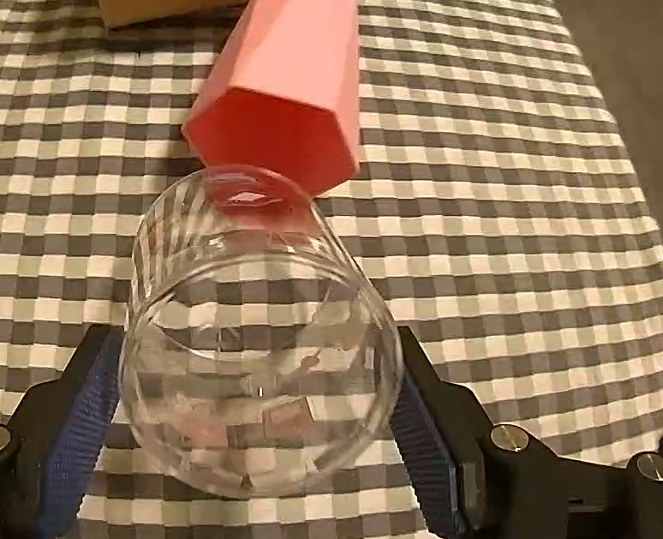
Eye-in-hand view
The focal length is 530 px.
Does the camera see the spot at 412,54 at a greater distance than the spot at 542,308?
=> Yep
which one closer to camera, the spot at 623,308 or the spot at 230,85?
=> The spot at 230,85
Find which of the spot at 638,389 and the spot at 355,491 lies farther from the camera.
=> The spot at 638,389
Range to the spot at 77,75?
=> 0.224 meters
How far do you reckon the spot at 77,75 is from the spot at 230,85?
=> 0.110 meters
